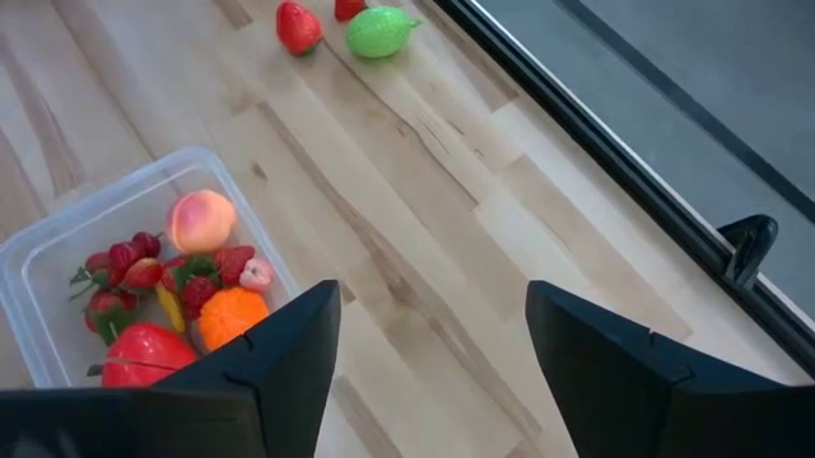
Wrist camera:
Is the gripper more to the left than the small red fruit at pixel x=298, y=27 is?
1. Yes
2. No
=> 2
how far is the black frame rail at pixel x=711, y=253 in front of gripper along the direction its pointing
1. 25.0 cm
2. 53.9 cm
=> 1
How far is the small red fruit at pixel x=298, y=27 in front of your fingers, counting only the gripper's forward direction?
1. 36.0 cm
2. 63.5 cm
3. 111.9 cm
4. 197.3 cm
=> 1
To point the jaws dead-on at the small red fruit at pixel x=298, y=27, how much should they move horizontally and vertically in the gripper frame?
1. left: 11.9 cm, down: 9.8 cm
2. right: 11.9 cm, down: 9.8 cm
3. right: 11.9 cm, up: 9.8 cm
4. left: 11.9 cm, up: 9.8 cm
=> 4
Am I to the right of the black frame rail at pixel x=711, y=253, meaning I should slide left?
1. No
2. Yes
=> 1
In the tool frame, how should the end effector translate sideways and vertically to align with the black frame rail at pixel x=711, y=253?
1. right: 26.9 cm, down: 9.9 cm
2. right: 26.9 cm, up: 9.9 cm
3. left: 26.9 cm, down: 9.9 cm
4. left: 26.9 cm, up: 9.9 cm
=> 1
